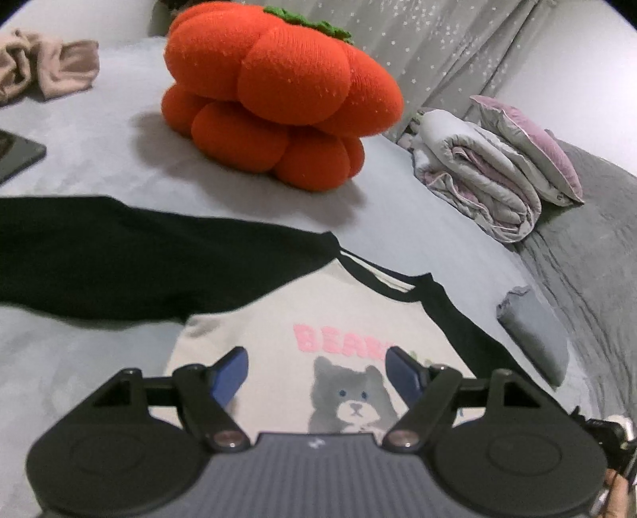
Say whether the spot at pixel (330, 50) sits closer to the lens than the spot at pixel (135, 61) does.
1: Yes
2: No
1: Yes
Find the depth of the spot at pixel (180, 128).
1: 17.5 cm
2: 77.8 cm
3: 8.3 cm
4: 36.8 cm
4: 36.8 cm
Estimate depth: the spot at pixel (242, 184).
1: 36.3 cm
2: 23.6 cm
1: 36.3 cm
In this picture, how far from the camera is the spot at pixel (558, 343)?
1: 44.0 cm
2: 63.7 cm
1: 44.0 cm
